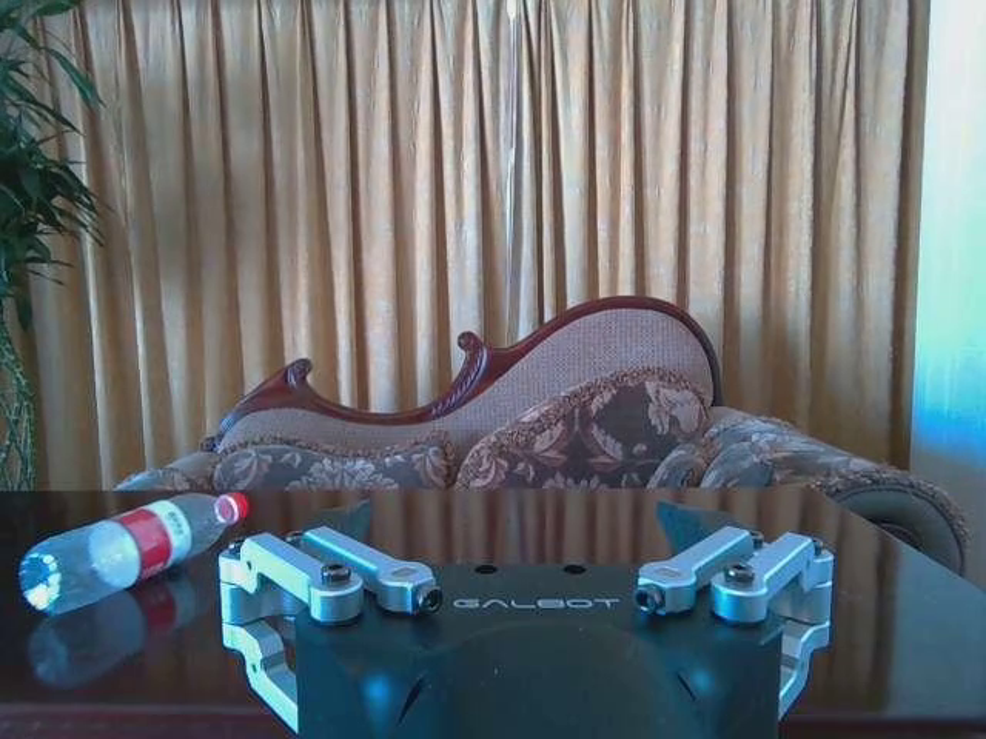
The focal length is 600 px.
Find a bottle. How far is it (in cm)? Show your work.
Pixel: (77, 568)
Edges: (123, 512), (145, 578)
Size in the image = √((145 − 123)² + (578 − 512)²) = 70 px
Actual size ≈ 6.1 cm
Distance from the camera = focal length × actual size / size in the image = 600 × 6.1 / 70 = 52.3 cm
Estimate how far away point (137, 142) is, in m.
2.459
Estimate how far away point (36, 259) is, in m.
1.961
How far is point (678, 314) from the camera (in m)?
1.938
